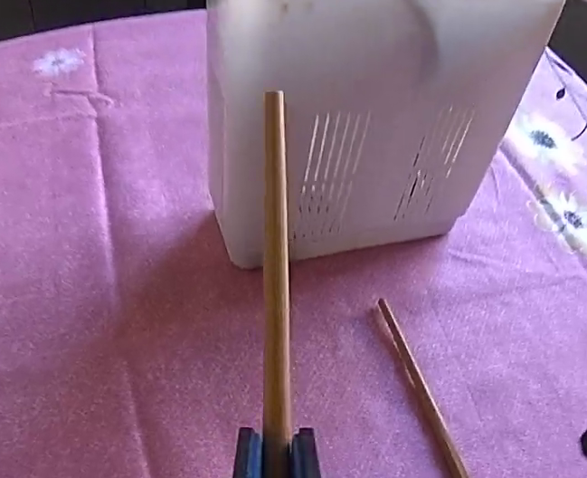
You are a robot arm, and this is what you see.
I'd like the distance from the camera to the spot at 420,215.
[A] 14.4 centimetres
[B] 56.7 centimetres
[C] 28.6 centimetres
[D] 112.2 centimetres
C
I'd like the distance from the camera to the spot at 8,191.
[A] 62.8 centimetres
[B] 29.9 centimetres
B
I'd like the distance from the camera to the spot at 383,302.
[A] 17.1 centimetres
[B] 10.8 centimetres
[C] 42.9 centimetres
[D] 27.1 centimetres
D
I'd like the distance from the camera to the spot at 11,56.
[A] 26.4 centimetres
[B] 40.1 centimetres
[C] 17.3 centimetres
B
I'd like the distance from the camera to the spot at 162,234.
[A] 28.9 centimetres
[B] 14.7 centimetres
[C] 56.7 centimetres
A
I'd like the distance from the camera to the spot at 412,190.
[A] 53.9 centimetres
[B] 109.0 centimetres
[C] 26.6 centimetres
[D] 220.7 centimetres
C
